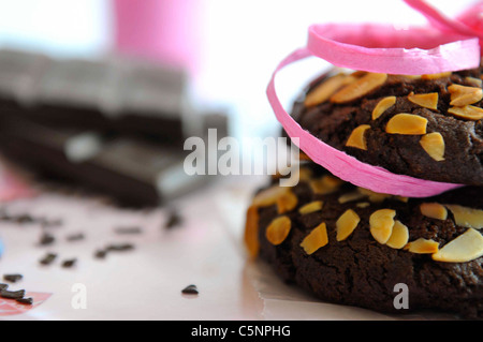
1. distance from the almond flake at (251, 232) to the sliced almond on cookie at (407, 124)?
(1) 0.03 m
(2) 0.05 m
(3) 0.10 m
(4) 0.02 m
2
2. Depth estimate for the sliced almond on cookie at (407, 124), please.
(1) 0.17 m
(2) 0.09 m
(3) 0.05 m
1
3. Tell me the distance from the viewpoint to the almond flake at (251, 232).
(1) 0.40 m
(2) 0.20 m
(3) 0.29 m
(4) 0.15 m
2
